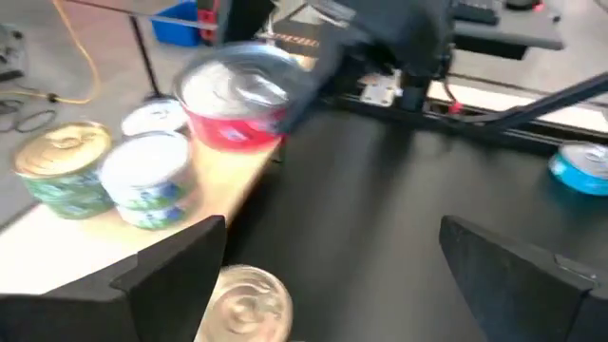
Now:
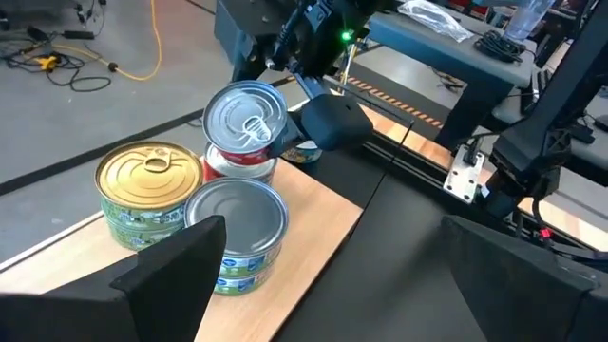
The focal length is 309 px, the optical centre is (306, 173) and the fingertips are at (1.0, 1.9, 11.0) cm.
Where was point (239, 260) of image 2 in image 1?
[152, 191]
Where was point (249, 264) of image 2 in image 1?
[163, 193]
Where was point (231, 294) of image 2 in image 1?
[166, 227]
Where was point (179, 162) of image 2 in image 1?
[90, 137]
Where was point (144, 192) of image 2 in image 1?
[59, 164]
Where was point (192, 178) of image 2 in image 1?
[102, 144]
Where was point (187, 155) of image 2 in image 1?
[95, 128]
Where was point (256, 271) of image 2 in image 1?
[176, 198]
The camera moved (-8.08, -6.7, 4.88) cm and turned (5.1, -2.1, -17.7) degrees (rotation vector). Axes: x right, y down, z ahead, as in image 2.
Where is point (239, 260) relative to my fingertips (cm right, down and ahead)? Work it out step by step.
Same point in image 1: (152, 191)
Lens distortion: small
With the camera's turn undone = (152, 191) rotated by (-5.1, 2.1, 17.7) degrees = (163, 172)
Shift in y = 172 - 260 = -88 px
Pixels from centre = 172 - 173 = -1 px
Depth = (focal length · move down - pixels from centre · move ahead) / shift = (309 · (-6.7) - (-1) · 4.88) / (-88) = (-2070.3 - (-4.88)) / (-88) = -2065.42 / (-88) = 23.5 cm
Right of the camera = (x - centre x) · depth / focal length = (239 - 306) · 23.5 / 309 = -5.1 cm
Down from the camera = (y - centre y) · depth / focal length = (260 - 173) · 23.5 / 309 = 6.6 cm
From the fingertips = (right, down, depth) - fingertips = (-5.1, 6.6, 23.5) - (1.0, 1.9, 11.0) = (-6.1, 4.7, 12.5) cm
Between the fingers? no
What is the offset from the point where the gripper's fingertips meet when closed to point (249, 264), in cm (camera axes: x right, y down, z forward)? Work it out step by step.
Same point in image 1: (163, 193)
Lens distortion: small
With the camera's turn undone = (163, 193) rotated by (-5.1, 2.1, 17.7) degrees = (172, 177)
Shift in y = 177 - 264 = -87 px
Pixels from centre = 177 - 173 = 4 px
Depth = (focal length · move down - pixels from centre · move ahead) / shift = (309 · (-6.7) - 4 · 4.88) / (-87) = (-2070.3 - 19.52) / (-87) = -2089.82 / (-87) = 24.0 cm
Right of the camera = (x - centre x) · depth / focal length = (249 - 306) · 24.0 / 309 = -4.4 cm
Down from the camera = (y - centre y) · depth / focal length = (264 - 173) · 24.0 / 309 = 7.1 cm
From the fingertips = (right, down, depth) - fingertips = (-4.4, 7.1, 24.0) - (1.0, 1.9, 11.0) = (-5.4, 5.2, 13.0) cm
Between the fingers? no
